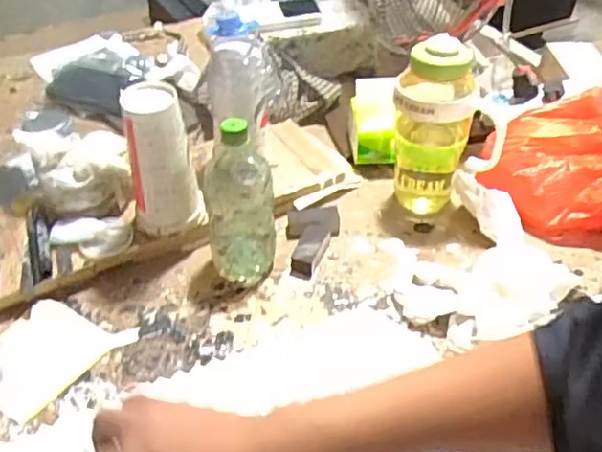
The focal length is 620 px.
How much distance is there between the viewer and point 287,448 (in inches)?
14.78

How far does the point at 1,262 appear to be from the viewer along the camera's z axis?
28.10 inches

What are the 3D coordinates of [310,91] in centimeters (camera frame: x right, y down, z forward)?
(1.5, -20.7, 96.0)

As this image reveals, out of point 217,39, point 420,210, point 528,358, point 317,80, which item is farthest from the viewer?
point 317,80

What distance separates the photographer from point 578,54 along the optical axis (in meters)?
1.009

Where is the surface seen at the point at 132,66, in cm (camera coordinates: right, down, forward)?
(-27.0, -25.6, 100.0)

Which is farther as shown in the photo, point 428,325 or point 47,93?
point 47,93

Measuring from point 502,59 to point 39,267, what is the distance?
0.774 m

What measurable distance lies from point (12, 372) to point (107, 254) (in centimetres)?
16.7

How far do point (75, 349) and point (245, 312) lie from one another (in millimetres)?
188

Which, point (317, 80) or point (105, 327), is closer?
point (105, 327)

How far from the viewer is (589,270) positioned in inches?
29.11

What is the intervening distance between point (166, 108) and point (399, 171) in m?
0.331

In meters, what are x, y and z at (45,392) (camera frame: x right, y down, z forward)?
(-0.261, 0.170, 0.638)

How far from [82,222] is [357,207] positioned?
14.30 inches

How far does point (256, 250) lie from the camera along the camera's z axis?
735mm

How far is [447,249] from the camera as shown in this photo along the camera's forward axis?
783 mm

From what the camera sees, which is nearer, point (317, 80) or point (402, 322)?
point (402, 322)

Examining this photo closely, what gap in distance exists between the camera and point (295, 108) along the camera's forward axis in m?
0.953

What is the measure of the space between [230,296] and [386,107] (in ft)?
1.136

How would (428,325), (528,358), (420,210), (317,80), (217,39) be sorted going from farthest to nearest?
1. (317,80)
2. (420,210)
3. (217,39)
4. (428,325)
5. (528,358)

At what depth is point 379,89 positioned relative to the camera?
0.861 metres

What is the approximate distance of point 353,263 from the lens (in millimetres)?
771
